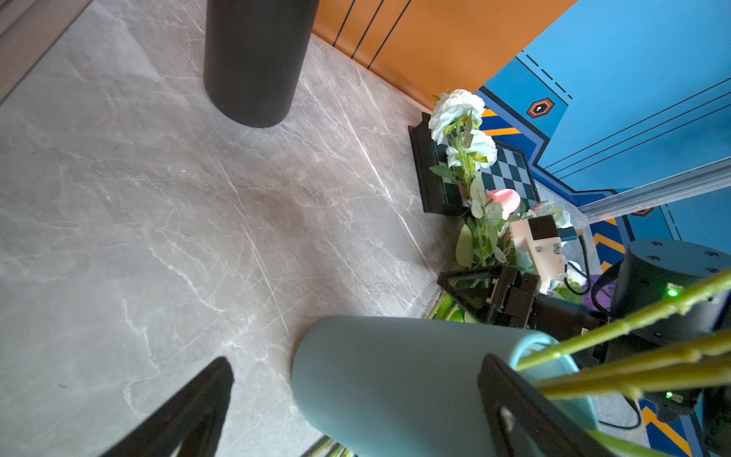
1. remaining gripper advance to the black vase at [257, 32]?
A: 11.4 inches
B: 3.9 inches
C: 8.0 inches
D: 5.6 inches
C
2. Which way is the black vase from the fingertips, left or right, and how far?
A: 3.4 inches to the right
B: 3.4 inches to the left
B
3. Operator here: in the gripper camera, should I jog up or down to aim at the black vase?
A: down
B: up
B
